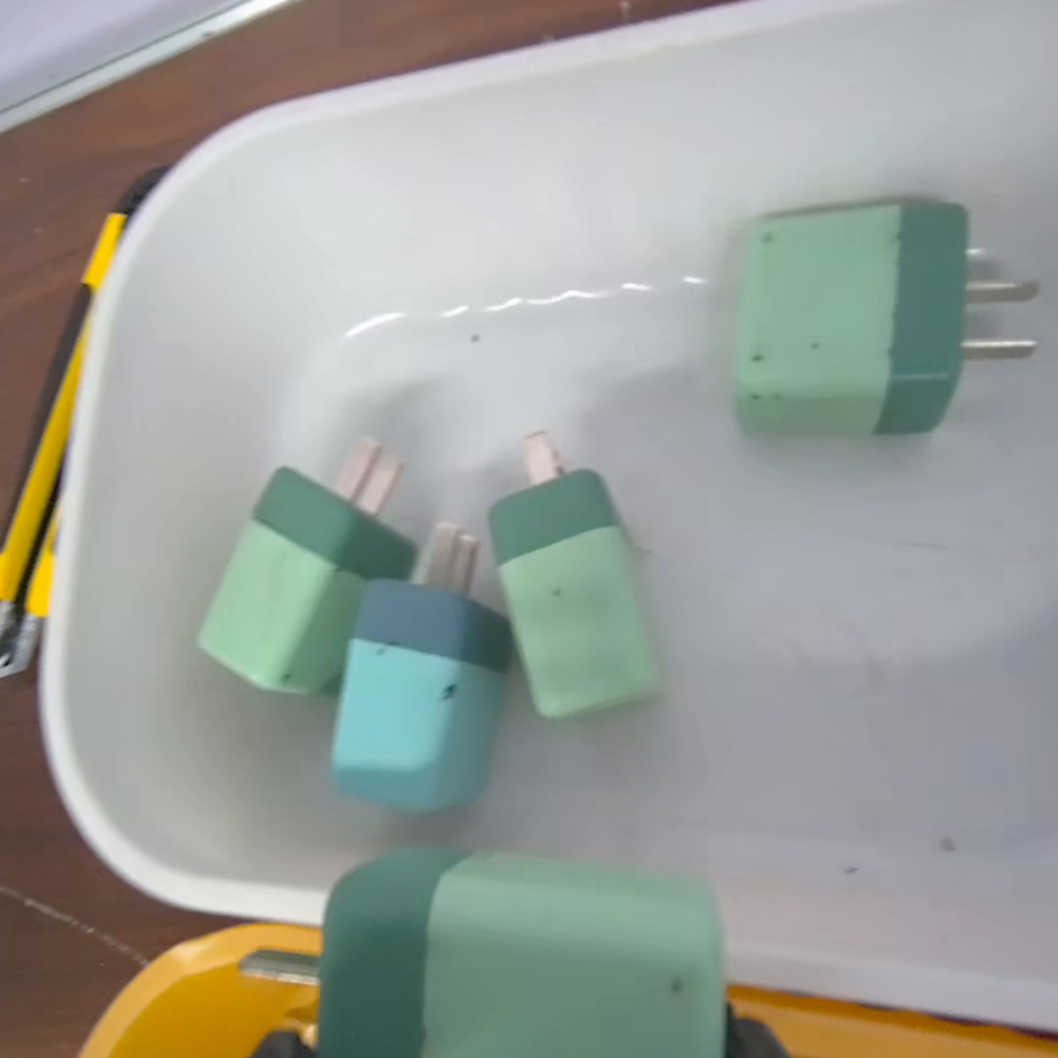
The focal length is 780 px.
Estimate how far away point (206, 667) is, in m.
0.203
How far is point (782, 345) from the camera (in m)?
0.174
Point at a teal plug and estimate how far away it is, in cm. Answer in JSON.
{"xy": [430, 649], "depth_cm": 17.2}
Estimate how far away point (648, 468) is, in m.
0.206
